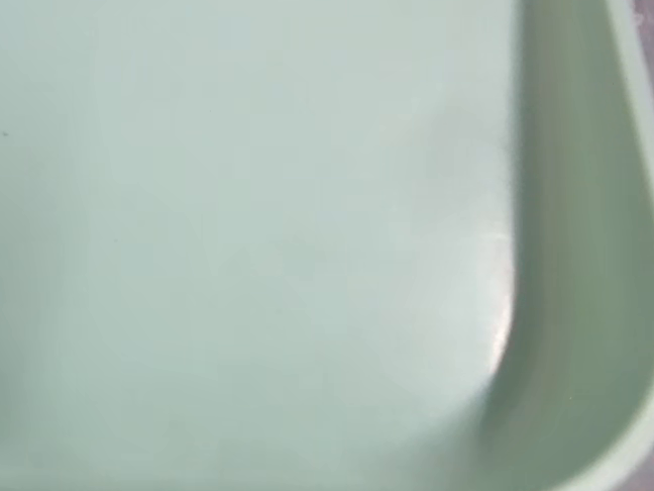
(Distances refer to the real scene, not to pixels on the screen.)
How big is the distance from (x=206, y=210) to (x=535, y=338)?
63 millimetres

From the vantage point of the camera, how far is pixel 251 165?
0.130 m

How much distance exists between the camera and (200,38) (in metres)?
0.133

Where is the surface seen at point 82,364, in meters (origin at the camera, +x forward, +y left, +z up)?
(0.119, 0.046, -0.020)

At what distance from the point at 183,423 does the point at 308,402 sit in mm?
23

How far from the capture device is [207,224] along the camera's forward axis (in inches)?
4.99

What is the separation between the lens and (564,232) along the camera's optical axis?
12.9 centimetres

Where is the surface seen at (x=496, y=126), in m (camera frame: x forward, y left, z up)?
(0.136, -0.030, 0.021)

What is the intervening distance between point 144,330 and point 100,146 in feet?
0.114

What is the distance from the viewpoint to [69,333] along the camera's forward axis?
0.119 meters

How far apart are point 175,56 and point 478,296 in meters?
0.072

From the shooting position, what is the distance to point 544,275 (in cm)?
13.0

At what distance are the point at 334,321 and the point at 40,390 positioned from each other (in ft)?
0.181

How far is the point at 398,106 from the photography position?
13.5 centimetres

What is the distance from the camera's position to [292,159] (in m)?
0.131

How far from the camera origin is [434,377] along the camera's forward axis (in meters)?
0.127

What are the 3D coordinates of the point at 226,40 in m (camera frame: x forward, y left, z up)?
(0.134, 0.021, 0.038)

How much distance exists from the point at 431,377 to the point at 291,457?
0.093 feet
